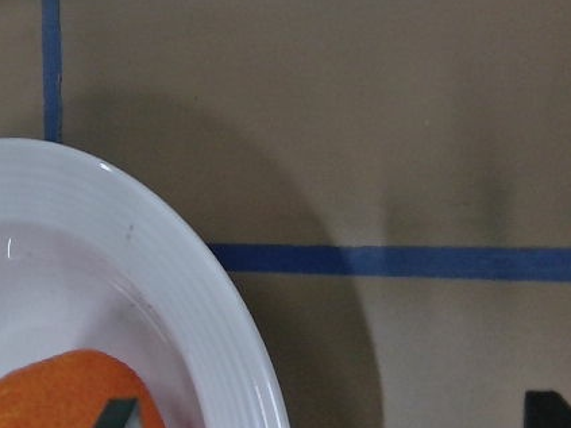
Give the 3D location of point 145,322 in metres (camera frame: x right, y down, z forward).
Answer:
(-0.050, 0.039, 0.228)

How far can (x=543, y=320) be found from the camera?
18.6 centimetres

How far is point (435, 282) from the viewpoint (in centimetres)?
19.8

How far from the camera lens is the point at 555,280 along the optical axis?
18.4 centimetres

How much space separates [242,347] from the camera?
19.0 cm

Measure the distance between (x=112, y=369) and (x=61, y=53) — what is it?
0.128m

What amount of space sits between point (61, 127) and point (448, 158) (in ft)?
0.507

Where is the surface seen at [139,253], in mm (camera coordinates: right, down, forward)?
(-47, 13, 205)

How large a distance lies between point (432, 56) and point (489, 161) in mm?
37

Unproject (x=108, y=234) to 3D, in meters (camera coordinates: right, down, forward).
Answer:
(-0.059, 0.007, 0.211)

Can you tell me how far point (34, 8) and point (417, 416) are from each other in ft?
0.707

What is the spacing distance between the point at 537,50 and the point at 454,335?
3.51 inches

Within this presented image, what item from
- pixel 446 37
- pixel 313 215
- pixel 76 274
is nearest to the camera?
pixel 446 37

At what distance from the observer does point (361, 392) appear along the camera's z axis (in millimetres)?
209

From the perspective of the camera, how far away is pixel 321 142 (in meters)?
0.210

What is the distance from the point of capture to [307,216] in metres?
0.213

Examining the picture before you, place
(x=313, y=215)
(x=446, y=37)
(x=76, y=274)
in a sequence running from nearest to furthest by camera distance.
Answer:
(x=446, y=37) < (x=313, y=215) < (x=76, y=274)

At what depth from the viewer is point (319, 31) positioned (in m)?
0.208

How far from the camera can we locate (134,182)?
201mm

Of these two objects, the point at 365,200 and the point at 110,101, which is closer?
the point at 365,200

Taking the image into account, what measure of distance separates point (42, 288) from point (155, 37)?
0.350 feet

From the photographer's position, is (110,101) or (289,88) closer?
(289,88)
